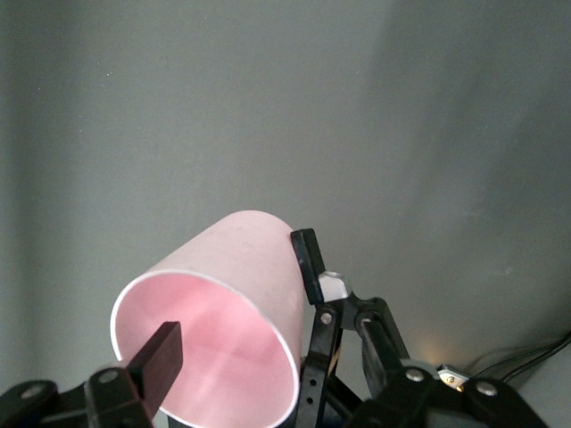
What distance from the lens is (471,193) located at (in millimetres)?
555

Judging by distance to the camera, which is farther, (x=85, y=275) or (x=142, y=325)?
(x=85, y=275)

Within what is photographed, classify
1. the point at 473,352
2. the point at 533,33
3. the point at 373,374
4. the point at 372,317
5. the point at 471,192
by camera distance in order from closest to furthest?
1. the point at 373,374
2. the point at 372,317
3. the point at 533,33
4. the point at 471,192
5. the point at 473,352

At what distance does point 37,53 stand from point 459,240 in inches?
27.76

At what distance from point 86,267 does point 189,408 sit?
58.6cm

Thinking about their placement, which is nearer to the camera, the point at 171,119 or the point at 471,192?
the point at 171,119

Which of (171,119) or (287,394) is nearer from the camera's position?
(287,394)

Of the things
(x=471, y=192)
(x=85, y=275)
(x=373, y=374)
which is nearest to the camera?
(x=373, y=374)

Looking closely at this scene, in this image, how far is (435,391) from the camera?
10.5 cm

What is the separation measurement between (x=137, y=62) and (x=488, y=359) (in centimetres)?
84.5

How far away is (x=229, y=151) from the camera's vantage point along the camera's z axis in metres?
0.531

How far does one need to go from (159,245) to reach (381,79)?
0.452 meters

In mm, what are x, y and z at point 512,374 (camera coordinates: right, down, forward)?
(472, 334, 719)

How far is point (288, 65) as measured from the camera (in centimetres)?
47.6

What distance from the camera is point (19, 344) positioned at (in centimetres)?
72.6

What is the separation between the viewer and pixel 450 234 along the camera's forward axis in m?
0.589

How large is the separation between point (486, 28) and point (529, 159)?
20.7cm

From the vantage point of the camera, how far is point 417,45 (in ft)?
1.515

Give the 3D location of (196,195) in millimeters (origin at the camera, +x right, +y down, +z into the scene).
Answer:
(-149, -32, 566)

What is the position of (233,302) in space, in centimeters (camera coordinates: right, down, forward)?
(-3.1, 4.9, 19.3)

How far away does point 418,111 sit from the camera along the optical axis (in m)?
0.499

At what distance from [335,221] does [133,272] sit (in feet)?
1.253

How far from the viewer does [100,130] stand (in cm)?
52.1
